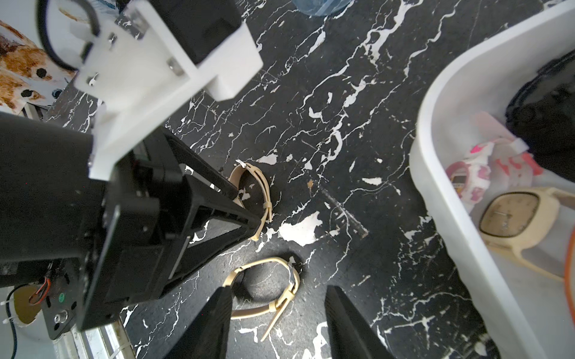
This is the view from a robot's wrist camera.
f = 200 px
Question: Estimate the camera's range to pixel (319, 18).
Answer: Around 22 centimeters.

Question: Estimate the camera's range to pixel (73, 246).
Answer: Around 8 centimeters.

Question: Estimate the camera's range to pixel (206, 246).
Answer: Around 12 centimeters.

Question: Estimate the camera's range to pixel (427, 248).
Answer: Around 15 centimeters.

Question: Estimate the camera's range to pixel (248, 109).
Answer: Around 23 centimeters.

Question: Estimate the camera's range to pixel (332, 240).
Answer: Around 17 centimeters.

